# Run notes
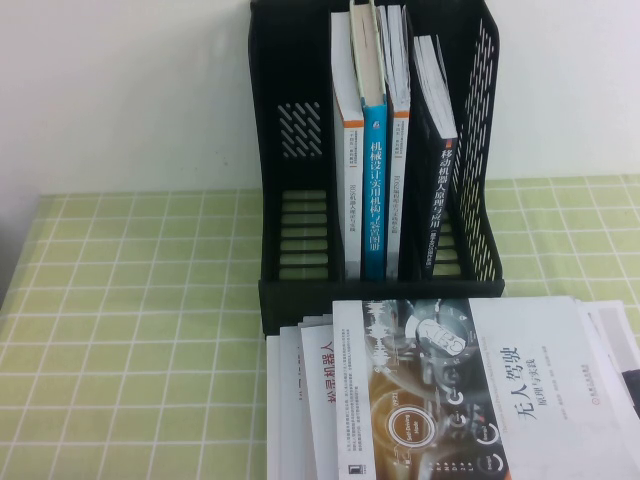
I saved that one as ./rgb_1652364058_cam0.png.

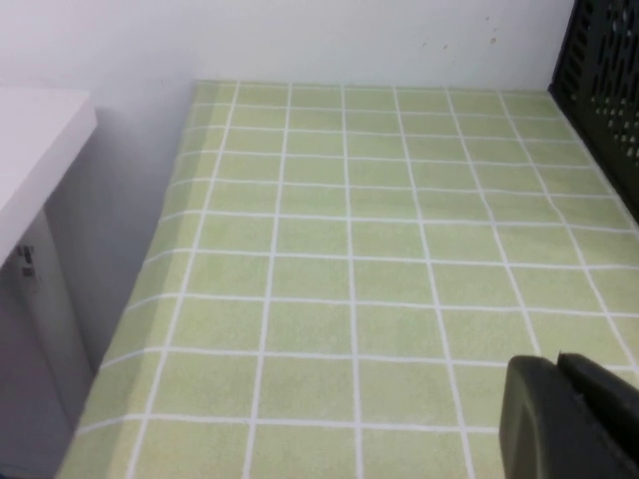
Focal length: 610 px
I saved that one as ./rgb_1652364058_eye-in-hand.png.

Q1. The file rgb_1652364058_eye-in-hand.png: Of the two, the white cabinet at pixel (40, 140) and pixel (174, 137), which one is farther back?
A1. pixel (174, 137)

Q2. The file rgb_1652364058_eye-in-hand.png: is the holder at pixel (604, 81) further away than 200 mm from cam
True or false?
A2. True.

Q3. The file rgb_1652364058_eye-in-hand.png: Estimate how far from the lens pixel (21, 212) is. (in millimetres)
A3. 423

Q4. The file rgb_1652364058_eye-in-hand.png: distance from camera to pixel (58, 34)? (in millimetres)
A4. 533

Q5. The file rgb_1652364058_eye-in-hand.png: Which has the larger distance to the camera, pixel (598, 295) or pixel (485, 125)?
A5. pixel (485, 125)

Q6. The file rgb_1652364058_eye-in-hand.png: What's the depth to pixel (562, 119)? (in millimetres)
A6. 534

